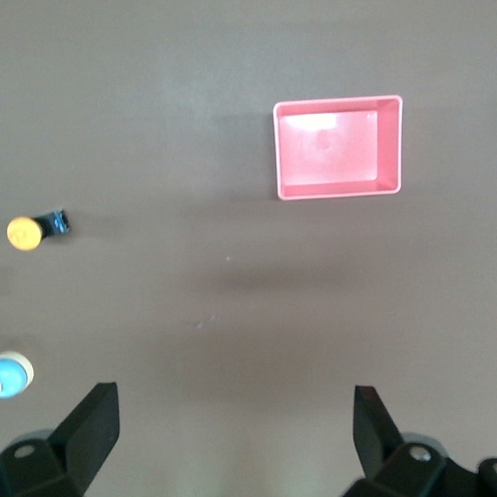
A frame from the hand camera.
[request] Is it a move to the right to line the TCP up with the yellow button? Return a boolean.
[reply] False
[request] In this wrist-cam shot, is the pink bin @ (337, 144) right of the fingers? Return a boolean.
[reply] True
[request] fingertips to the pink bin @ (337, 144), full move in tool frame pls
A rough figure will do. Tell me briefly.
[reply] You'd move 11cm to the right, 15cm up and 37cm forward.
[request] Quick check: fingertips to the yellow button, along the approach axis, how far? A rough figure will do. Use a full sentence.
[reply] The yellow button lies ahead of the gripper tips, along the gripper axis, by 31cm.
